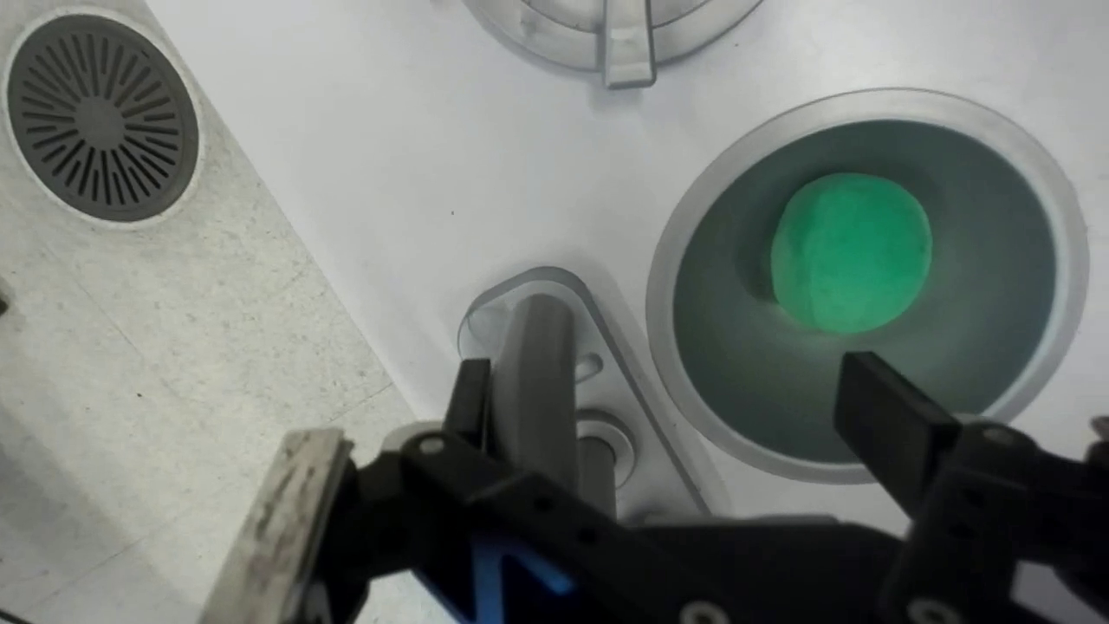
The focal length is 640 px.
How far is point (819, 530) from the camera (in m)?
0.095
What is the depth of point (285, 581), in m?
0.082
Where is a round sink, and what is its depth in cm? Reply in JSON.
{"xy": [663, 302], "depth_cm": 28.4}
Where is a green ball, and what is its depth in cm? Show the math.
Pixel: (853, 250)
Opposite edges: (851, 173), (851, 334)
Span in pixels = 334 - 173 = 161 px
Real span ≈ 7.1 cm
Depth = focal length · real span / span in pixels = 640 · 7.1 / 161 = 28.2 cm
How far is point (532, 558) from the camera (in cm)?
8.5
